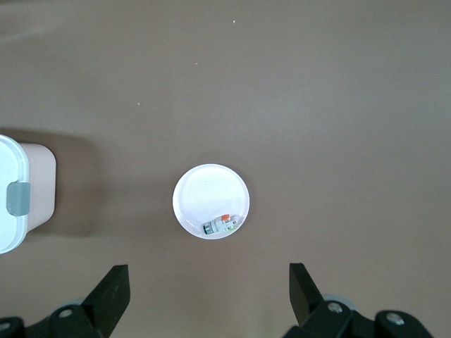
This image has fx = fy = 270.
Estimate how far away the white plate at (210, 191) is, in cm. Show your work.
Physical size ~ 18.4 cm
Edge pixels: (173, 201), (249, 201)
Size in pixels = 249 - 173 = 76 px
Depth = focal length * physical size / size in pixels = 270 * 18.4 / 76 = 65.4 cm
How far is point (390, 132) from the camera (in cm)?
65.1
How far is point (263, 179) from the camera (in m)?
0.667
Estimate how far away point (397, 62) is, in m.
0.634
